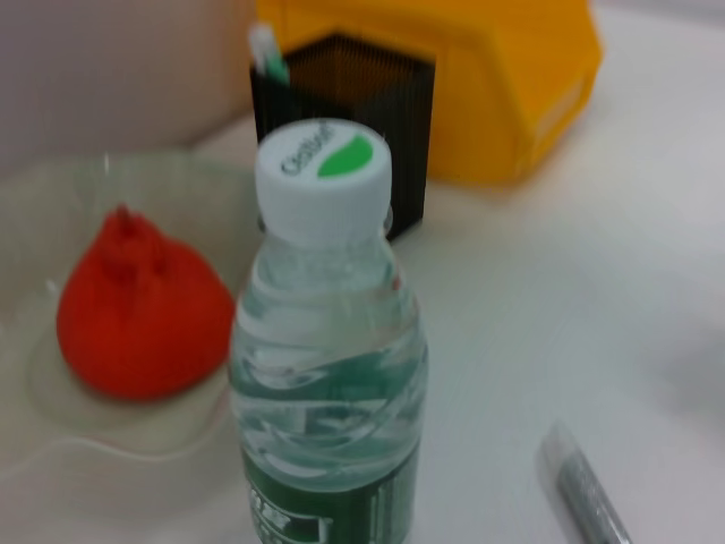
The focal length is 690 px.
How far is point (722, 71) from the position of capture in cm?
71.5

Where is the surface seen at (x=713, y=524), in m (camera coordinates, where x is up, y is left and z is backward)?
(-0.104, -0.149, -0.289)

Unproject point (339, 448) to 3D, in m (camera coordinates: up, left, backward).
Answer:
(-0.050, 0.004, -0.197)

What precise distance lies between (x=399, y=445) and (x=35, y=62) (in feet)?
1.05

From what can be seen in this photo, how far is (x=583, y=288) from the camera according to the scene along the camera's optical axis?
1.376 ft

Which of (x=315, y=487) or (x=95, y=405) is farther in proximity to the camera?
(x=95, y=405)

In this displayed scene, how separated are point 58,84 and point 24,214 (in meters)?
0.09

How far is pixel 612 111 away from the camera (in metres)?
0.64

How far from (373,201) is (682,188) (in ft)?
1.42

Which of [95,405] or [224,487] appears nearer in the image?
[224,487]

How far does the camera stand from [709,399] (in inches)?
13.64

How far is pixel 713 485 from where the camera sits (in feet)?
1.00

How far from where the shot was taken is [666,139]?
58.8cm

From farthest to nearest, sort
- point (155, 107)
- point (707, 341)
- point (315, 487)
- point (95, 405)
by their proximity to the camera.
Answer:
point (155, 107), point (707, 341), point (95, 405), point (315, 487)

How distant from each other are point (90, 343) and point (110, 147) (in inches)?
7.59

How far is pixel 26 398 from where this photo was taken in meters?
0.34

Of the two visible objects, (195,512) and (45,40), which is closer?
(195,512)

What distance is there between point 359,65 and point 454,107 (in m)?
0.07

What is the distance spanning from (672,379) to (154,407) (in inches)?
10.22

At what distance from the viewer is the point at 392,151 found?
372 millimetres

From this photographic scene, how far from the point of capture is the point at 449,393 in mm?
346

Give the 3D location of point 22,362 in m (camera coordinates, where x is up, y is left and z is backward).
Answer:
(-0.044, 0.168, -0.352)

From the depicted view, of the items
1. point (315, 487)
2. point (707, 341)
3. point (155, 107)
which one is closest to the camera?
point (315, 487)
